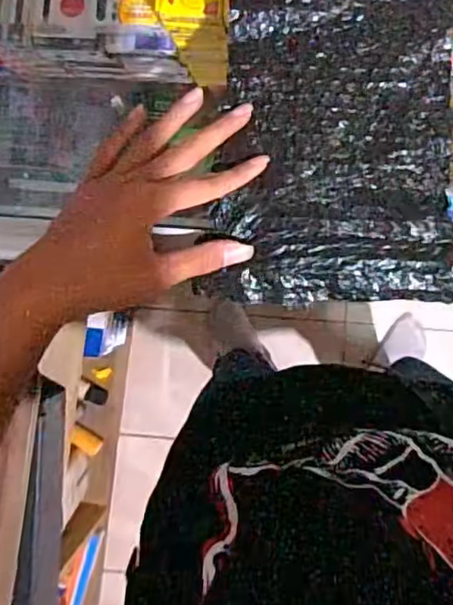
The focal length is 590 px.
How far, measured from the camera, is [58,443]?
1.085 metres

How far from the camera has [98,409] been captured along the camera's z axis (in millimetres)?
1397

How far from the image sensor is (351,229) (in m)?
0.402

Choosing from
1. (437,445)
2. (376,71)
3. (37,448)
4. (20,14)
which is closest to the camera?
(376,71)

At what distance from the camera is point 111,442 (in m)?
1.405

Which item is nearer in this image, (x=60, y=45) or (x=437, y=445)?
(x=437, y=445)

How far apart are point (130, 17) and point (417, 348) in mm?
1092

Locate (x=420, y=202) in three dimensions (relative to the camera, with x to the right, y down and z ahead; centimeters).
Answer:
(13.6, -7.0, 39.2)

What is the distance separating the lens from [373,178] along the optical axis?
39.7 centimetres

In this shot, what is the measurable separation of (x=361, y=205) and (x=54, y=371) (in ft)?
2.574

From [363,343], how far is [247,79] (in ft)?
3.549

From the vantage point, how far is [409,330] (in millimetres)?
1394

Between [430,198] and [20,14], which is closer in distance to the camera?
[430,198]

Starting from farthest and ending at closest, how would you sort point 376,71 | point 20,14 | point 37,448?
point 37,448 > point 20,14 > point 376,71

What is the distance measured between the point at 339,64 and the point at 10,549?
74.6 cm

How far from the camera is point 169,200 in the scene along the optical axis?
39.3 centimetres

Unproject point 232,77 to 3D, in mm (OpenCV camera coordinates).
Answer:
(4, -165, 406)

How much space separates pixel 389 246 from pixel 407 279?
2.5cm

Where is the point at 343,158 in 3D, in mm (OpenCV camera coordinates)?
(83, -103, 399)

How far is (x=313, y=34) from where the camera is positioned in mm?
392

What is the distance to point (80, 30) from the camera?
1.850 feet

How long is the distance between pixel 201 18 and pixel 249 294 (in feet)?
0.817
